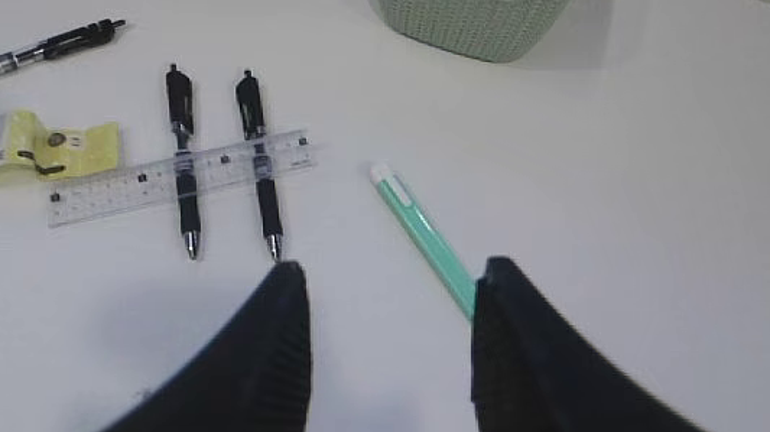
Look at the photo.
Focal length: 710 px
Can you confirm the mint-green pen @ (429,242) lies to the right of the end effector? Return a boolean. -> True
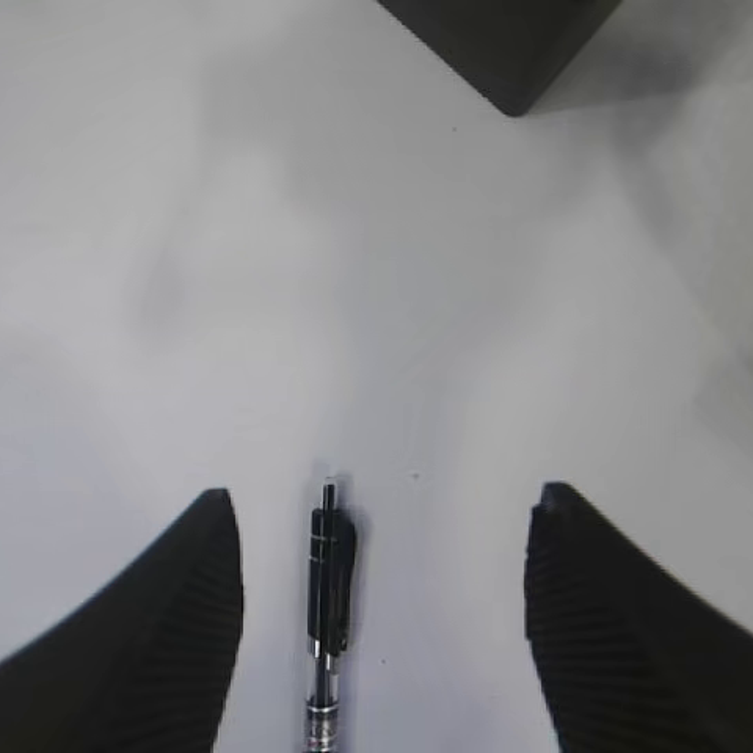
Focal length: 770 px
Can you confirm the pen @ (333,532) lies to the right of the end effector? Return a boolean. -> False
